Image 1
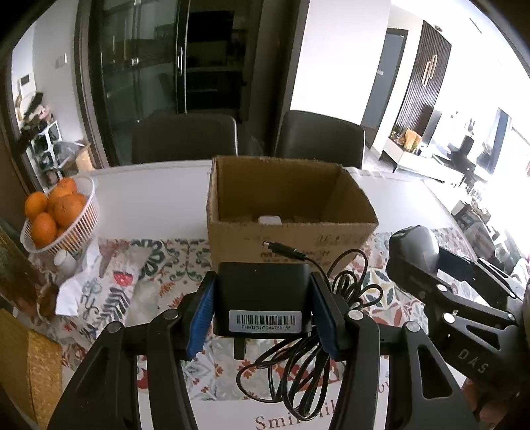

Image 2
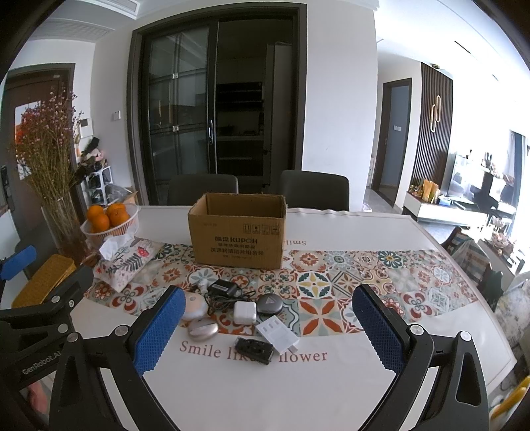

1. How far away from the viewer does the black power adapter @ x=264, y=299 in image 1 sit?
99 millimeters
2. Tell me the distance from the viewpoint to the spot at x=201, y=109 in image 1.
2676 millimeters
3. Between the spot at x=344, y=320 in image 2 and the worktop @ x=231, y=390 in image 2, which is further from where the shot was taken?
The spot at x=344, y=320 in image 2
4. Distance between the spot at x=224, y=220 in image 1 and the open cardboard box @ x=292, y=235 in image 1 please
202 millimeters
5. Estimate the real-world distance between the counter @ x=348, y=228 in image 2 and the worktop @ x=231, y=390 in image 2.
655 millimeters
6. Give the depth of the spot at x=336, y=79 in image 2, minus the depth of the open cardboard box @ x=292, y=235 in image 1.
956 millimeters
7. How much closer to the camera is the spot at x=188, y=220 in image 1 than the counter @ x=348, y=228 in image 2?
309 millimeters
